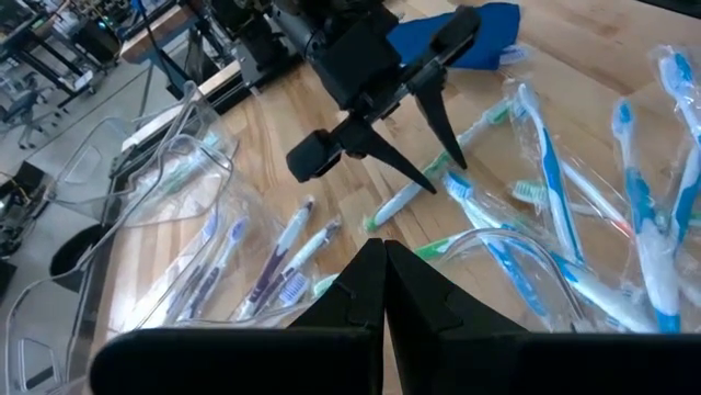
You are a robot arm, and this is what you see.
The spot at (x=357, y=147) has a depth from the camera of 28.5 centimetres.
The vector from the spot at (x=546, y=35) to the spot at (x=645, y=71) has a length of 11.5 centimetres.
The photo places the spot at (x=463, y=121) at a depth of 37.2 centimetres.
